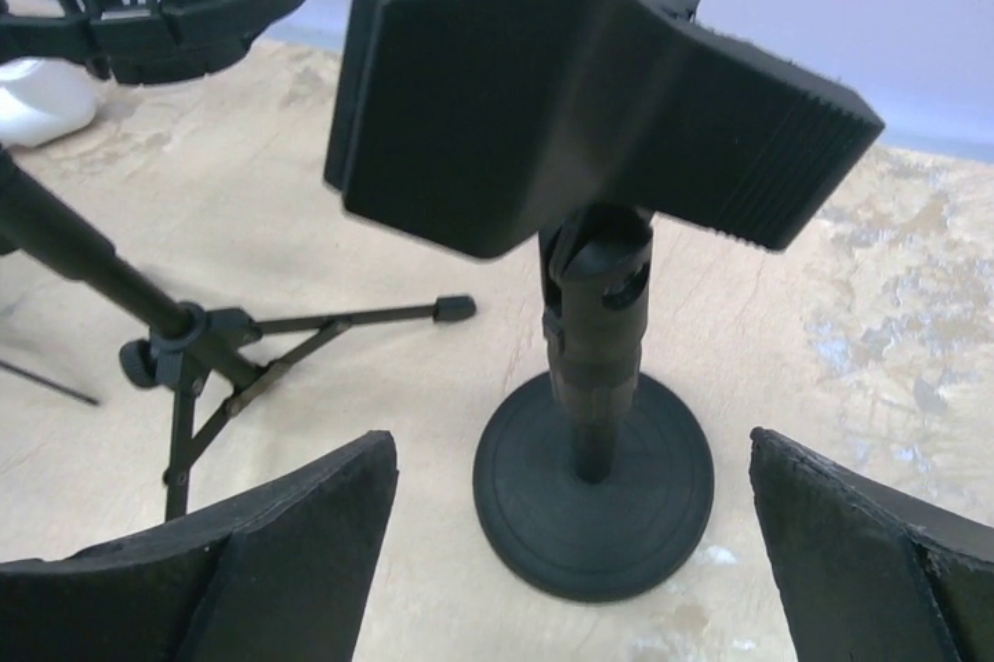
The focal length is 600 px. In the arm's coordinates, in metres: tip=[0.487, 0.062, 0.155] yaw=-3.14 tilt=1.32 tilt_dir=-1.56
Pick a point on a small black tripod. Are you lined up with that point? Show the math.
Small black tripod: pixel (188, 350)
Spot straight below the gripper: (572, 445)
Gap right in the picture ≈ -0.158 m
Gap up in the picture ≈ 0.063 m
Picture right, in the arm's axes = (cos(yaw), sin(yaw)) = (cos(-3.14), sin(-3.14)) = (-1.000, -0.002)
Picture up, in the arm's axes = (-sin(yaw), cos(yaw)) = (0.002, -1.000)
Move = gap right × picture right + gap up × picture up = -0.158 × (-1.000, -0.002) + 0.063 × (0.002, -1.000) = (0.158, -0.063) m
Goal = tip + move = (0.487, 0.062) + (0.158, -0.063) = (0.645, -0.001) m
Distance to move = √(0.158² + (-0.063)²) = 0.170 m
Lined up (within 0.02 m)? 0.170 ≥ 0.02, so no
